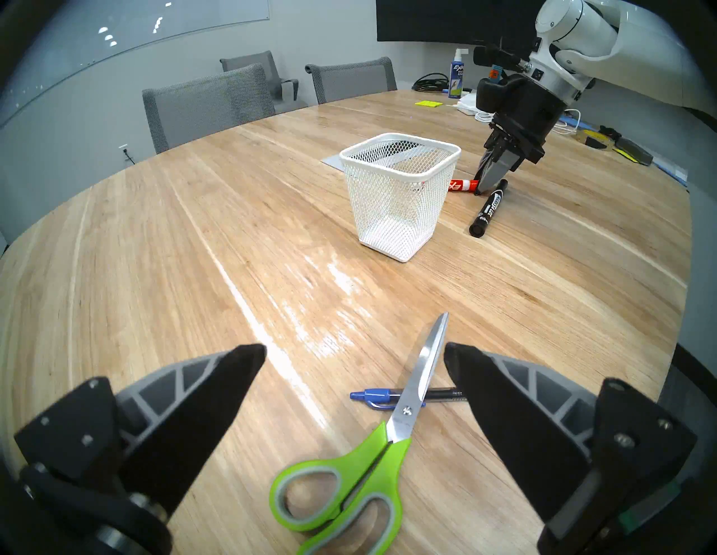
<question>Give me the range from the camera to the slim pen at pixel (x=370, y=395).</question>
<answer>19.3 cm</answer>
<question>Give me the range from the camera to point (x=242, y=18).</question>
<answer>177.8 cm</answer>
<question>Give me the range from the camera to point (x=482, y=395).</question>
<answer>8.6 cm</answer>
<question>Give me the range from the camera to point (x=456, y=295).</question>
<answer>27.1 cm</answer>
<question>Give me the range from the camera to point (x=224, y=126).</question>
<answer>93.3 cm</answer>
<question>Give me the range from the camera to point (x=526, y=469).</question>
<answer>6.1 cm</answer>
